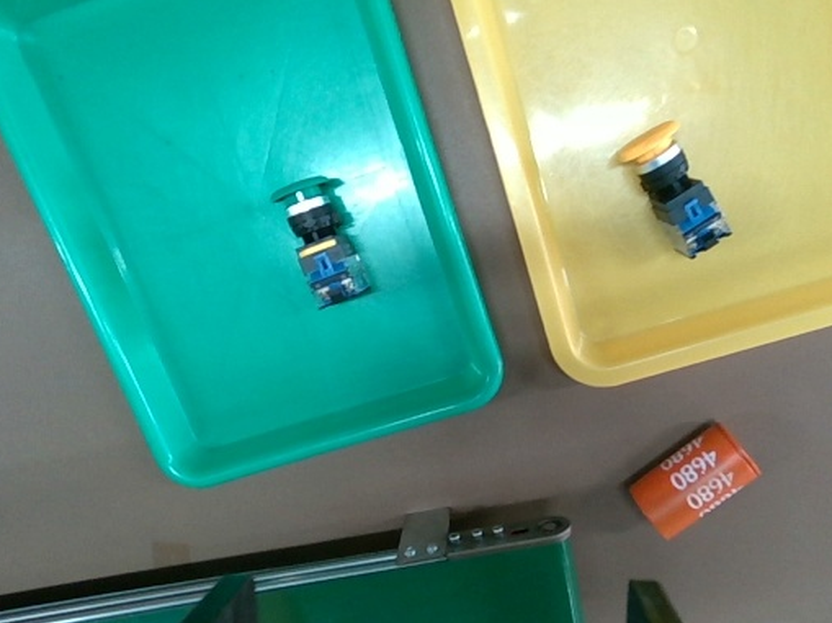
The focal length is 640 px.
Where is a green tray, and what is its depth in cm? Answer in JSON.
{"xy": [156, 97], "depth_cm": 39.9}
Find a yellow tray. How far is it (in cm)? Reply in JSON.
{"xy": [800, 80], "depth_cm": 39.2}
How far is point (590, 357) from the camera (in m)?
0.42
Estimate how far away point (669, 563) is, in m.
0.48
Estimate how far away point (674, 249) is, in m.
0.42
